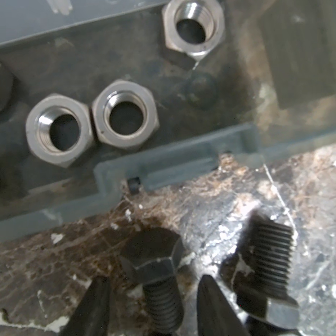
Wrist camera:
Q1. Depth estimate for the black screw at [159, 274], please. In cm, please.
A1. approx. 9 cm

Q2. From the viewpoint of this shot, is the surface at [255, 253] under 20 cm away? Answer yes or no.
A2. yes

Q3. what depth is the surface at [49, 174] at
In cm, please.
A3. approx. 10 cm

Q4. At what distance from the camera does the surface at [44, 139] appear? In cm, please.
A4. approx. 9 cm

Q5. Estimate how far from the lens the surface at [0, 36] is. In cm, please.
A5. approx. 9 cm

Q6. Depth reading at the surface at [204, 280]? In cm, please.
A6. approx. 9 cm

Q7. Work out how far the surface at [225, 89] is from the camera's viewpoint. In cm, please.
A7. approx. 11 cm

